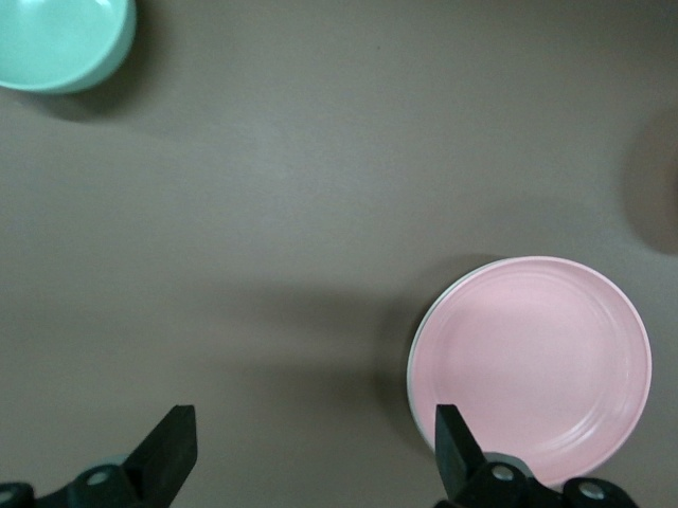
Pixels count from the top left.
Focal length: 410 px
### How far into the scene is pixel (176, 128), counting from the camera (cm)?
about 33.5 cm

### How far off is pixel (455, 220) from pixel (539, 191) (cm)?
about 7.8 cm

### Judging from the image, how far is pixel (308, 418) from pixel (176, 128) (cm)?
about 27.0 cm

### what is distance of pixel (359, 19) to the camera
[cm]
about 33.4 cm

